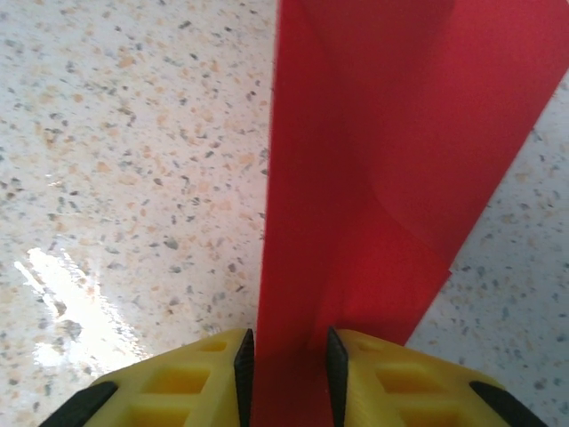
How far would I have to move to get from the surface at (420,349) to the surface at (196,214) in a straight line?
8.2 centimetres

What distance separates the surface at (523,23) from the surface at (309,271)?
11.7 centimetres

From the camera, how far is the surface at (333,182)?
11.5 centimetres

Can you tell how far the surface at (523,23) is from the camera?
12.4 centimetres

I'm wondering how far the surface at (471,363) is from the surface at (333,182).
7.2 centimetres

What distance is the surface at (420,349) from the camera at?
10.8 centimetres

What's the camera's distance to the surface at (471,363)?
10.8 centimetres

